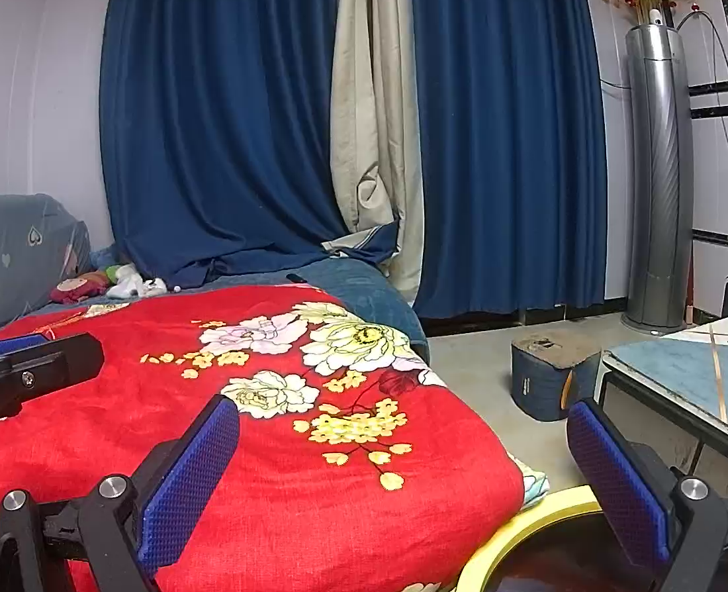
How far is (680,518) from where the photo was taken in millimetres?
55

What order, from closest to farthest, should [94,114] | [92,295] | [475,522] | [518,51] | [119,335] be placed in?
1. [475,522]
2. [119,335]
3. [92,295]
4. [94,114]
5. [518,51]

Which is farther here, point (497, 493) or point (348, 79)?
point (348, 79)

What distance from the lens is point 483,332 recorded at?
6.925 ft

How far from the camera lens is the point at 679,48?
1431 mm

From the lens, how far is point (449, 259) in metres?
1.986

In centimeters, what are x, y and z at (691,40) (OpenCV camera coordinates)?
(189.0, -153.0, 143.9)

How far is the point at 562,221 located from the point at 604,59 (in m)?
1.083

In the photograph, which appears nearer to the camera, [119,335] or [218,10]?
[119,335]

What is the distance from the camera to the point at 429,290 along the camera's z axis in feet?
6.693

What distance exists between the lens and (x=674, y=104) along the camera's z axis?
1.535 metres

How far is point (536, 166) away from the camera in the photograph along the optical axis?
191.3 centimetres

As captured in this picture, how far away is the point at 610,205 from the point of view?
2018mm

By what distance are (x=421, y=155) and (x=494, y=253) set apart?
62.1 centimetres

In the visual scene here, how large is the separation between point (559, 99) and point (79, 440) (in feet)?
7.757

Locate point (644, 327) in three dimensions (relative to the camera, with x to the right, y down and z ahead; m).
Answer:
(1.594, 0.189, 1.921)

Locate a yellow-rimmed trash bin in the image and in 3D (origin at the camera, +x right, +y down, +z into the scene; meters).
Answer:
(470, 576), at (0.072, 0.205, 0.237)

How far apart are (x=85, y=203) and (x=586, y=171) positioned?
8.671 feet
